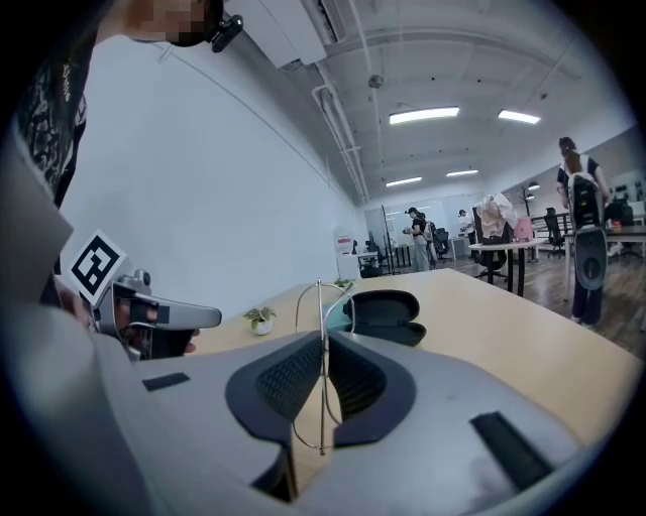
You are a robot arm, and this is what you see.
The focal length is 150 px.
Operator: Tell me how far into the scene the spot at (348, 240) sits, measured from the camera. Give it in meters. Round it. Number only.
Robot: 2.3
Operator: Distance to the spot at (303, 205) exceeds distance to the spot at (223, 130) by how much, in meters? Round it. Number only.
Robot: 0.9
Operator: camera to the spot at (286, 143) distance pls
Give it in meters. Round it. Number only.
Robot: 1.4
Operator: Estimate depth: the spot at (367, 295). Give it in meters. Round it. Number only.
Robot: 0.3
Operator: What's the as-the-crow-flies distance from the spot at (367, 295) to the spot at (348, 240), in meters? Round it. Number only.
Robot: 2.0
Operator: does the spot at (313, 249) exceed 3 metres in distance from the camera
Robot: No
